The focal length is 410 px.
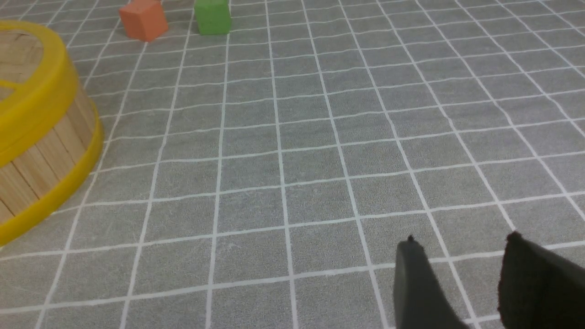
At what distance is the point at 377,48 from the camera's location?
453mm

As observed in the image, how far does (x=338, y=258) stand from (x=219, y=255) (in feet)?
0.250

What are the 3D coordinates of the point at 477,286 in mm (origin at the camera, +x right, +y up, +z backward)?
(102, -66, -241)

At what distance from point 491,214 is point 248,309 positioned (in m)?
0.170

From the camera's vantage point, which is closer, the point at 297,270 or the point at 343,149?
the point at 297,270

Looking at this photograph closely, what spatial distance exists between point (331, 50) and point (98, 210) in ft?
0.945

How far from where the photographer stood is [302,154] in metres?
0.334

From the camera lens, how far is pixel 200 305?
242 mm

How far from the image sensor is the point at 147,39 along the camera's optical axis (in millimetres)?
499

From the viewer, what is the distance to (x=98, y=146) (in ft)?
1.139

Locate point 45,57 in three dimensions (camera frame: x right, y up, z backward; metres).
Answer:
(-0.189, 0.084, -0.307)

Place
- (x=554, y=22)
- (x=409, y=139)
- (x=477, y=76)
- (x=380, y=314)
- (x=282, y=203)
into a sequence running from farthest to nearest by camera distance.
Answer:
(x=554, y=22) > (x=477, y=76) > (x=409, y=139) > (x=282, y=203) > (x=380, y=314)

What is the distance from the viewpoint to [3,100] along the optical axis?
26.6 centimetres

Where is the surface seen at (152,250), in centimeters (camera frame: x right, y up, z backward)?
(-9.7, -5.1, -27.2)

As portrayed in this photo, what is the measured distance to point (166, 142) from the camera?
13.96 inches

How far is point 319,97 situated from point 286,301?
21.1 centimetres

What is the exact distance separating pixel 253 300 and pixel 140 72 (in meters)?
0.310

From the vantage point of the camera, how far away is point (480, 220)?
27.5 centimetres

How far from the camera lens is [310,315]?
23.3 centimetres

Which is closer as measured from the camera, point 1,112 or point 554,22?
point 1,112

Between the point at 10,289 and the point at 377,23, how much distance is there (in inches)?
17.36

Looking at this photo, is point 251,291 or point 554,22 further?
point 554,22

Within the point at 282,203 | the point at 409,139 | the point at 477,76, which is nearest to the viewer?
the point at 282,203
